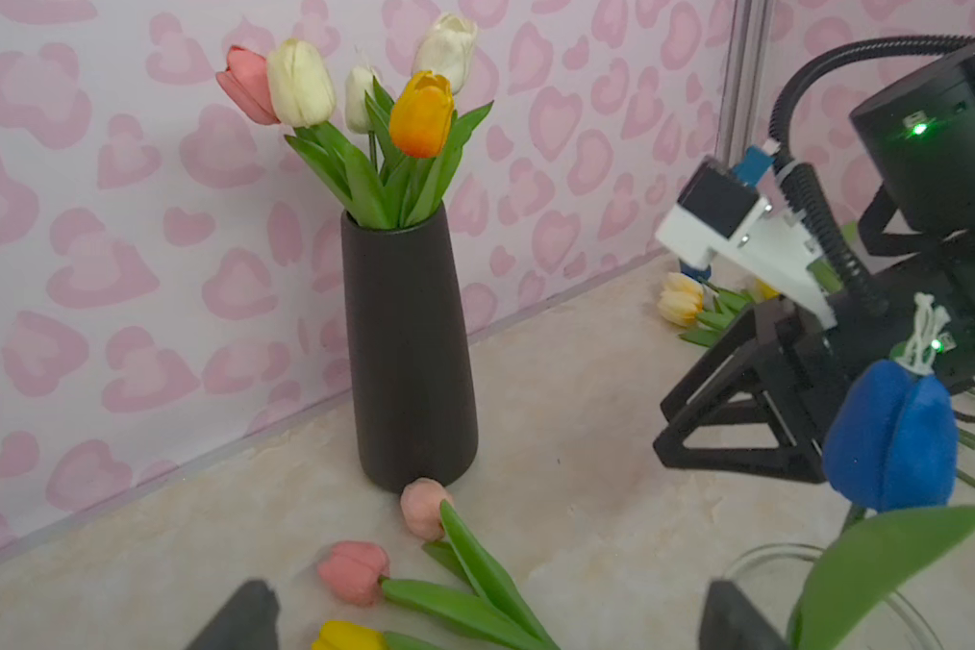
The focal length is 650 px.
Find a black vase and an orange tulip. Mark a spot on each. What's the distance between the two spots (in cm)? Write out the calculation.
Black vase: at (406, 326), depth: about 43.9 cm
Orange tulip: at (425, 106), depth: about 32.9 cm
Gap in the image plane: about 12.0 cm
Depth gap = 43.9 - 32.9 = 11.0 cm
Total distance = sqrt(gap in the image plane^2 + depth gap^2) = sqrt(12.0^2 + 11.0^2) = 16.3 cm
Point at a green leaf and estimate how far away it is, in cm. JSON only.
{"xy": [483, 570], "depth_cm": 41.9}
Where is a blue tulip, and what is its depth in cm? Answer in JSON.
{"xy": [893, 437], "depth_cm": 20.4}
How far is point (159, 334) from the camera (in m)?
0.516
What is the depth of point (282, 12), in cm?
49.3
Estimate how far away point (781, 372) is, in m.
0.295
